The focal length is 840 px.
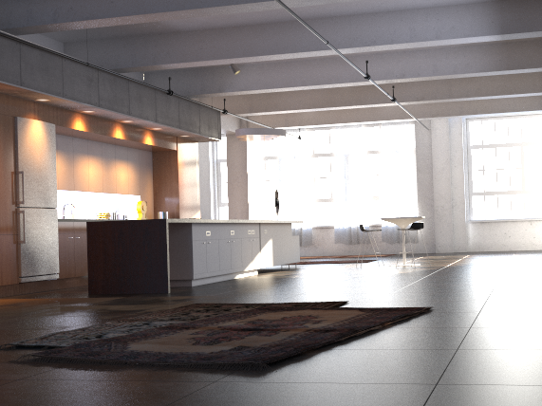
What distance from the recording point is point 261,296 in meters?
9.73

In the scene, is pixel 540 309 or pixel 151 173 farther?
pixel 151 173

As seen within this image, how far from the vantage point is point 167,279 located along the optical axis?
35.8 feet

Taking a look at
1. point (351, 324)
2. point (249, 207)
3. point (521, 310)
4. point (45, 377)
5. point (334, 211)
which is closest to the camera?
point (45, 377)

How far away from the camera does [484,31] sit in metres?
12.0

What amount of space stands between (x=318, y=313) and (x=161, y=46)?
7.58 m

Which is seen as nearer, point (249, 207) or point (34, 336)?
point (34, 336)

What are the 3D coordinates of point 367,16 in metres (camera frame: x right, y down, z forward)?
(1.45, -2.79, 12.55)

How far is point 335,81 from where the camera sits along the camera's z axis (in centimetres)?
1567

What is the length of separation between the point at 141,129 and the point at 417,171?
10.4m

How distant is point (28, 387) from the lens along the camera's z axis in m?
4.28

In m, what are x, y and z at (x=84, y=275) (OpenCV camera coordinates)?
(-2.89, 1.14, 13.31)

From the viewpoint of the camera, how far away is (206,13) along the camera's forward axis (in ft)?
34.4

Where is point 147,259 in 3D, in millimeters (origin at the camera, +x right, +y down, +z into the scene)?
(-1590, 732, 10986)

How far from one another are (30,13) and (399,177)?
578 inches

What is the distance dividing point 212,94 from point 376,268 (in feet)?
15.3

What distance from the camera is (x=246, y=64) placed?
638 inches

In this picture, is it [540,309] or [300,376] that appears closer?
[300,376]

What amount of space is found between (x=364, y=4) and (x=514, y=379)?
8955mm

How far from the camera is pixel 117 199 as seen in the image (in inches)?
633

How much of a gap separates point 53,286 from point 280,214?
12.6m

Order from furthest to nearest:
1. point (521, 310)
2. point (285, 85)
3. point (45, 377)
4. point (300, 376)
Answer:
point (285, 85) → point (521, 310) → point (45, 377) → point (300, 376)

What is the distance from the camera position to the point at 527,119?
23.0 metres
